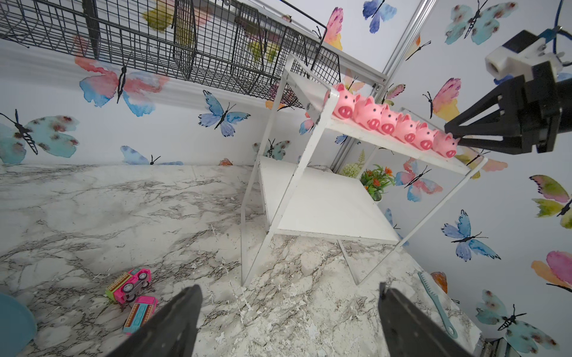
The lateral shift required before the jaws line up with the pink truck located at (140, 314) is 20.3 cm left.
From the fingertips, the distance to the pink-and-green truck located at (130, 284) comes to 32.6 cm.
Counting only the direction the gripper points, the pink truck located at (140, 314) is ahead of the jaw tips by 10.6 cm.
